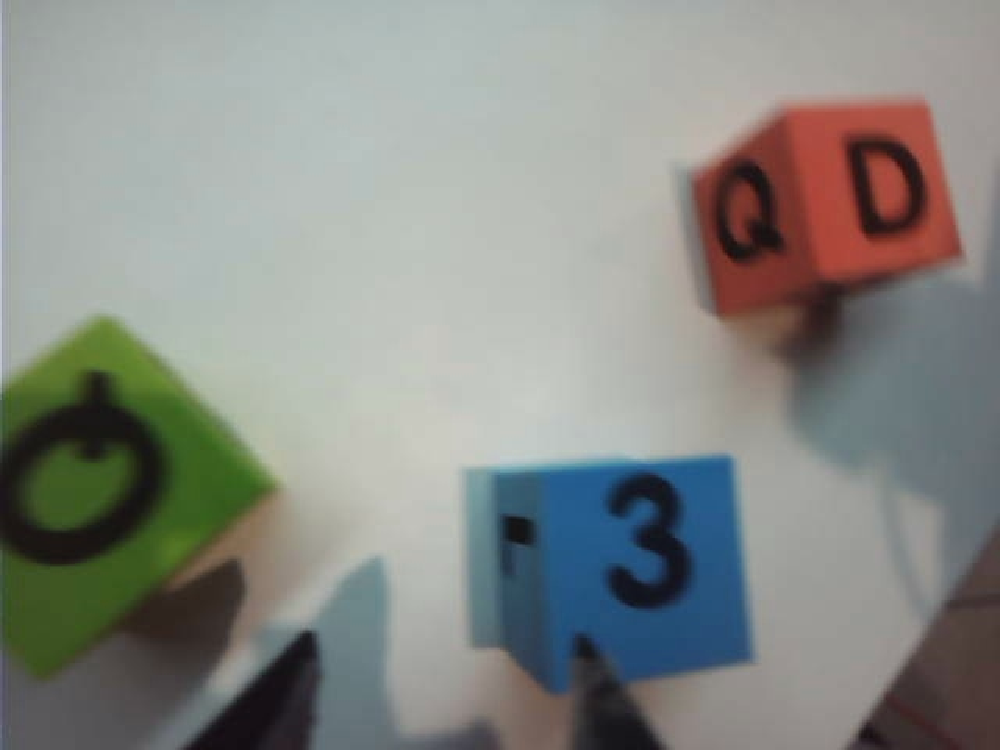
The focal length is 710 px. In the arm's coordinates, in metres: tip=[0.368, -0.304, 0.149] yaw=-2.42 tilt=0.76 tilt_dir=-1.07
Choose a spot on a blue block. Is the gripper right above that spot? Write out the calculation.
Blue block: at (619, 550)
Going straight down, the gripper lands at: (396, 597)
Error right in the picture ≈ 0.047 m
Error up in the picture ≈ 0.014 m
Picture right, in the arm's axes = (cos(yaw), sin(yaw)) = (cos(-2.42), sin(-2.42)) = (-0.751, -0.661)
Picture up, in the arm's axes = (-sin(yaw), cos(yaw)) = (0.661, -0.751)
Move = error right × picture right + error up × picture up = 0.047 × (-0.751, -0.661) + 0.014 × (0.661, -0.751) = (-0.026, -0.042) m
New position = tip + move = (0.368, -0.304) + (-0.026, -0.042) = (0.342, -0.346) m
Length of the move = √((-0.026)² + (-0.042)²) = 0.049 m
Lined up (within 0.02 m)? 0.049 ≥ 0.02, so no
